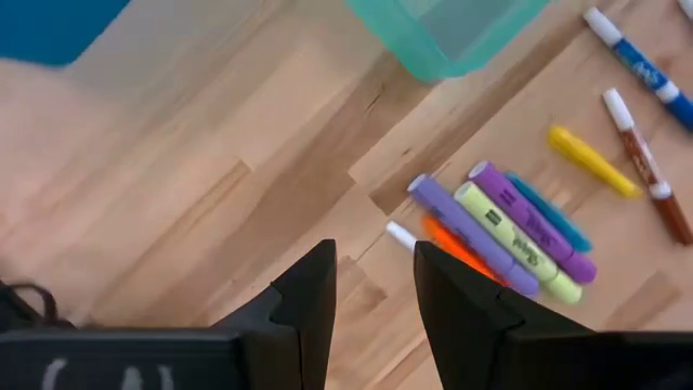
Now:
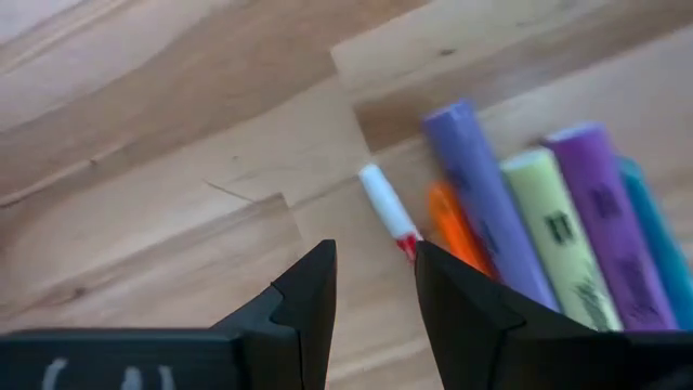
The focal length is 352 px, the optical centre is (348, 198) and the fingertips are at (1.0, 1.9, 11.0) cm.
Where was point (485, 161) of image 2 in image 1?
[445, 197]
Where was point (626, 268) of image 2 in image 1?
[531, 222]
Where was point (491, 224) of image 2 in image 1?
[460, 228]
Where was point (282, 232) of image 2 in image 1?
[354, 276]
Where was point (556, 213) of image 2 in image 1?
[488, 210]
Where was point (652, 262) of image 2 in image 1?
[541, 215]
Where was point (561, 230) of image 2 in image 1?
[494, 217]
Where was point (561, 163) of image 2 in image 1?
[479, 185]
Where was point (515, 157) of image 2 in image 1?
[458, 190]
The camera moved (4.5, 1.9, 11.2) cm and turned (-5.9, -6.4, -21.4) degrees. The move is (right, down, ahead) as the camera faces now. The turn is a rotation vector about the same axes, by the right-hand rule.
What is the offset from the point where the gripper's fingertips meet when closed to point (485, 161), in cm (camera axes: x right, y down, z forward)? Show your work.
Match in image 1: (445, 197)
Lens distortion: small
With the camera's turn undone = (445, 197) rotated by (5.9, 6.4, 21.4) degrees = (488, 205)
Shift in y = 205 - 161 = 44 px
Pixels from centre = 205 - 198 = 7 px
Depth = (focal length * move down - pixels from centre * move ahead) / shift = (352 * 1.9 - 7 * 11.2) / 44 = (668.8 - 78.4) / 44 = 590.4 / 44 = 13.4 cm
Right of the camera = (x - centre x) * depth / focal length = (485 - 348) * 13.4 / 352 = 5.2 cm
Down from the camera = (y - centre y) * depth / focal length = (161 - 198) * 13.4 / 352 = -1.4 cm
Offset = (right, down, depth) - fingertips = (5.2, -1.4, 13.4) - (1.0, 1.9, 11.0) = (4.2, -3.3, 2.4) cm
Between the fingers? no
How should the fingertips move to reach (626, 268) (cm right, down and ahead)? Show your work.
Match in image 1: (531, 222)
Lens distortion: small
With the camera's turn undone = (531, 222) rotated by (5.9, 6.4, 21.4) degrees = (564, 263)
Shift in x = 564 - 626 = -62 px
Pixels from centre = 564 - 348 = 216 px
Depth = (focal length * move right - pixels from centre * move ahead) / shift = (352 * 4.5 - 216 * 11.2) / (-62) = (1584 - 2419.2) / (-62) = -835.2 / (-62) = 13.5 cm
Right of the camera = (x - centre x) * depth / focal length = (626 - 348) * 13.5 / 352 = 10.7 cm
Down from the camera = (y - centre y) * depth / focal length = (268 - 198) * 13.5 / 352 = 2.7 cm
Offset = (right, down, depth) - fingertips = (10.7, 2.7, 13.5) - (1.0, 1.9, 11.0) = (9.7, 0.8, 2.5) cm
Between the fingers? no
